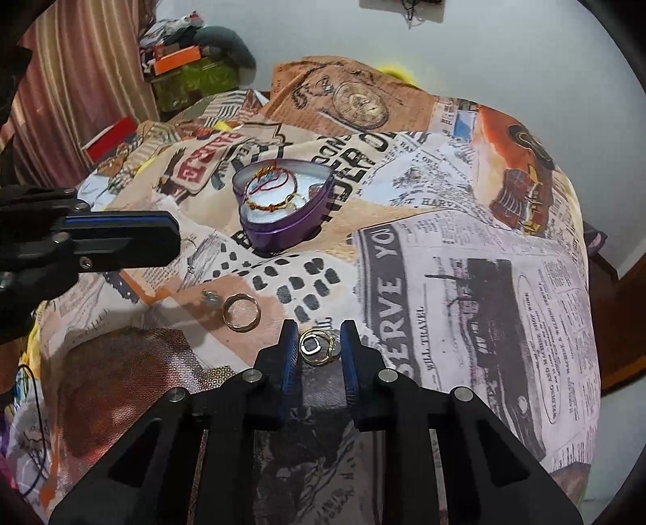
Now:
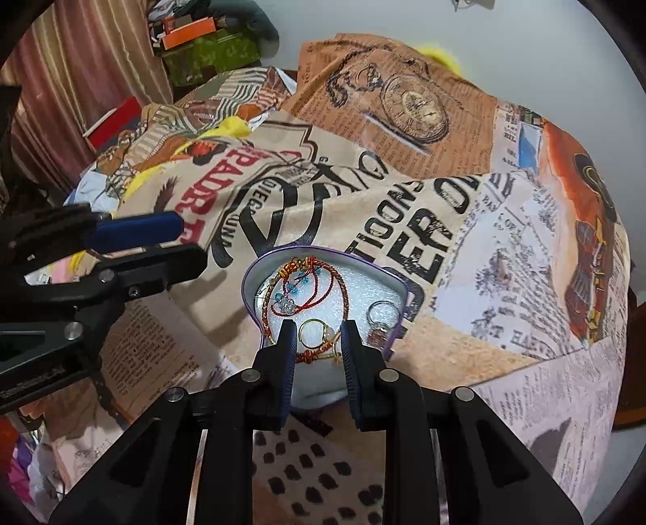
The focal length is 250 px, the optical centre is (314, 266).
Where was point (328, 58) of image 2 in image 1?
[293, 75]
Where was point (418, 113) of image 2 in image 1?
[362, 109]
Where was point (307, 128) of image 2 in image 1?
[278, 126]
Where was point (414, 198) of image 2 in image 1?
[345, 144]
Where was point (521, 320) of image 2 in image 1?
[429, 193]
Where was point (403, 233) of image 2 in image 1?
[336, 160]
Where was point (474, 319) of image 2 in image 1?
[392, 199]
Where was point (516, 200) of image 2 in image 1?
[431, 145]
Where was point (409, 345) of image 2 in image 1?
[343, 213]
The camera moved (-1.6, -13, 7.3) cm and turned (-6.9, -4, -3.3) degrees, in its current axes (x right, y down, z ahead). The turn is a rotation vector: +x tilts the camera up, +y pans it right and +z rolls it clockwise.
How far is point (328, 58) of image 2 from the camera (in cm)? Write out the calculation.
Same point in image 1: (293, 75)
Lens distortion: too large to triangulate
Estimated depth ≈ 31.4 cm
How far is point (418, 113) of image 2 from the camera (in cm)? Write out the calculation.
Same point in image 1: (362, 109)
Lens distortion: too large to triangulate
Estimated depth ≈ 32.0 cm
